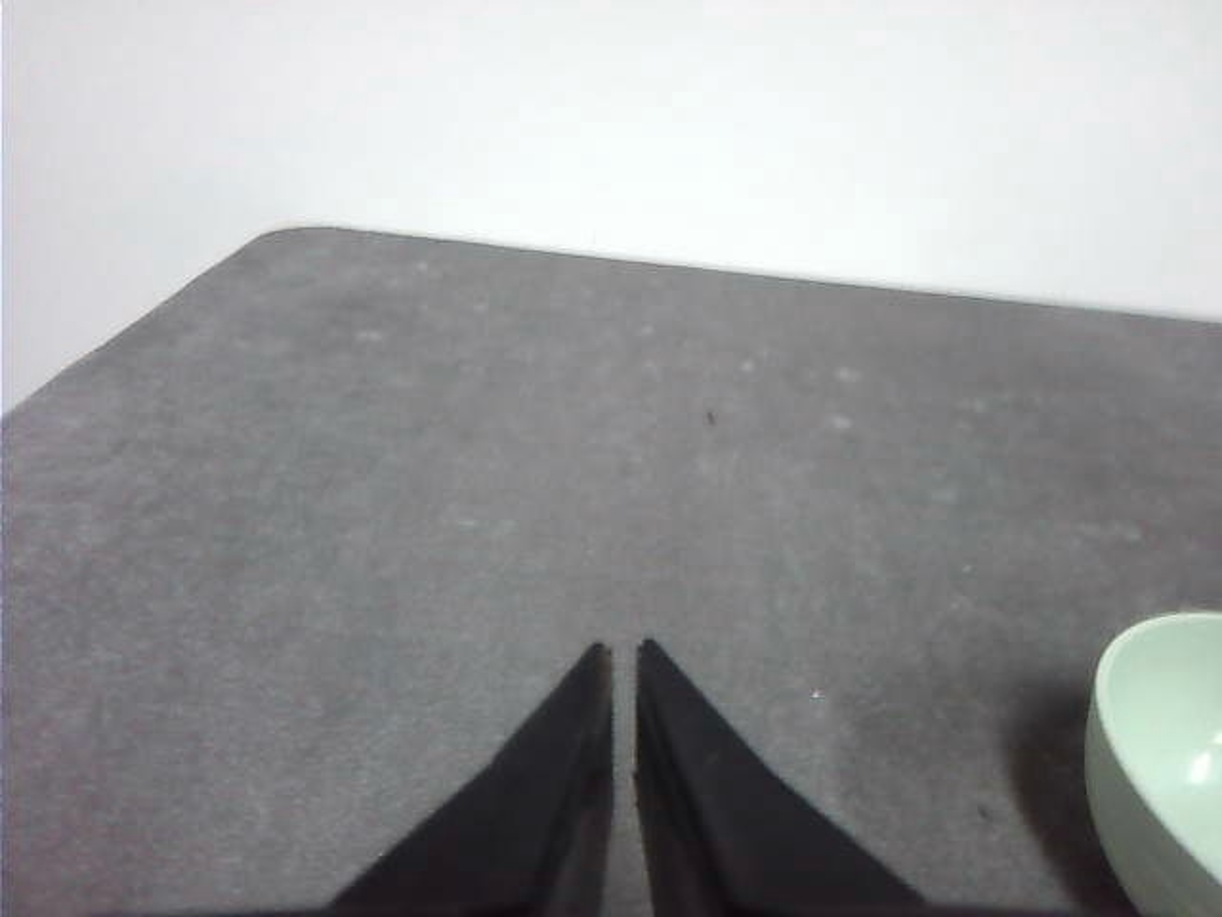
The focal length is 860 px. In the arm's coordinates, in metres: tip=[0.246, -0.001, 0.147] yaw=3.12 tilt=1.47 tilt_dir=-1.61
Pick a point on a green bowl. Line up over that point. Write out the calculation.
Green bowl: pixel (1165, 767)
Where the gripper would land: below the image
Gap right in the image ≈ 0.188 m
Gap up in the image ≈ 0.112 m
Image right, in the arm's axes = (cos(yaw), sin(yaw)) = (cos(3.12), sin(3.12)) = (-1.000, 0.022)
Image up, in the arm's axes = (-sin(yaw), cos(yaw)) = (-0.022, -1.000)
Move = gap right × image right + gap up × image up = 0.188 × (-1.000, 0.022) + 0.112 × (-0.022, -1.000) = (-0.190, -0.108) m
Goal = tip + move = (0.246, -0.001) + (-0.190, -0.108) = (0.056, -0.109) m
Distance to move = √((-0.190)² + (-0.108)²) = 0.219 m
Lined up to begin with (within 0.02 m)? 0.219 ≥ 0.02, so no
